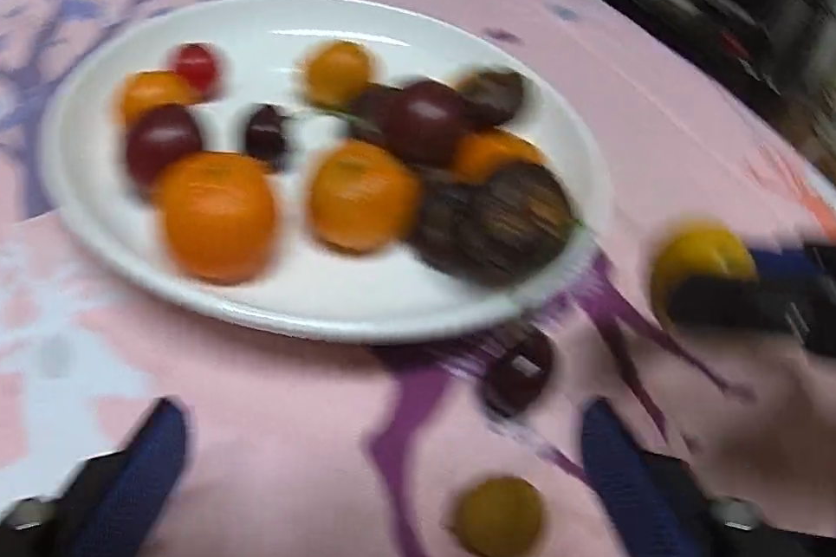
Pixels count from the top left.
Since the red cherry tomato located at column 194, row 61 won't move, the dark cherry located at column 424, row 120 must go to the left in the image to meet it.
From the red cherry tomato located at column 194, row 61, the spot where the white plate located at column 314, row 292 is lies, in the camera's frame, 0.070 metres to the right, 0.112 metres down and 0.053 metres back.
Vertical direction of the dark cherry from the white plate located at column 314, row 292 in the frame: up
